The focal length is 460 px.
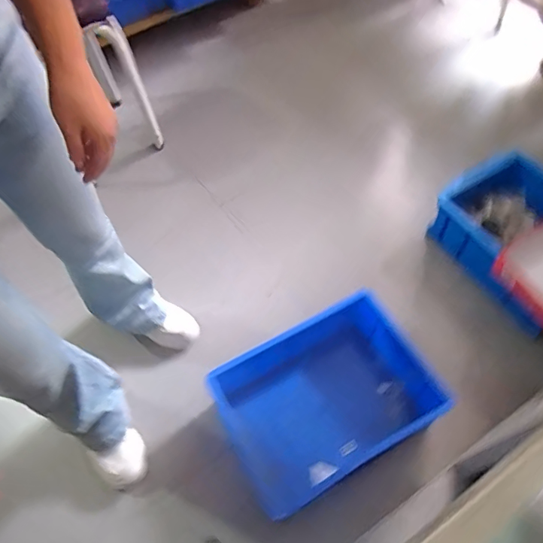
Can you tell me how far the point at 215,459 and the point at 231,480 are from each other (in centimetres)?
5.8

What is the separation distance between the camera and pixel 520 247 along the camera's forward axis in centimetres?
120.4

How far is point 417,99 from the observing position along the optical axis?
2.026m

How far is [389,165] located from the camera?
151.0cm

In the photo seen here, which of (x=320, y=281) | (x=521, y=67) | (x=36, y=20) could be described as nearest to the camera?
(x=36, y=20)

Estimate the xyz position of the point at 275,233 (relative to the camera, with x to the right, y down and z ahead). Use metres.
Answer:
(0.012, -0.114, 1.386)

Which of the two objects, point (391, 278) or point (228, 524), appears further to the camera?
point (391, 278)

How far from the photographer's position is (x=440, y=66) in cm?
197.5

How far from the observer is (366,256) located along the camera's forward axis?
1364mm

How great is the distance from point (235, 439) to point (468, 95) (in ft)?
5.475

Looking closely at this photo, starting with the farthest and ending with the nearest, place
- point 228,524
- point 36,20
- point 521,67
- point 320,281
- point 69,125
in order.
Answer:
point 521,67
point 320,281
point 228,524
point 69,125
point 36,20

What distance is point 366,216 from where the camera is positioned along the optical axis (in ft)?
4.740

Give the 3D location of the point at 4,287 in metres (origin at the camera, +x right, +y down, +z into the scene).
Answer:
(-0.337, 0.020, 0.582)

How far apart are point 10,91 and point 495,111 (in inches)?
69.09

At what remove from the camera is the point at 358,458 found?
994 mm

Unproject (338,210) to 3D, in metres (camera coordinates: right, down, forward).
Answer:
(0.213, -0.191, 1.456)

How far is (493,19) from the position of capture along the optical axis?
182.7 cm

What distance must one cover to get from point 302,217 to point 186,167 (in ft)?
1.298

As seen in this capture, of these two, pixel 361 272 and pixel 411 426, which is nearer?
pixel 411 426

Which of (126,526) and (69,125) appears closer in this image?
(69,125)

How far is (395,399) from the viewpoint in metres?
1.047

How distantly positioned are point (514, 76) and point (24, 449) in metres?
1.962

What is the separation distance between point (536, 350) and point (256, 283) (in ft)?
2.327
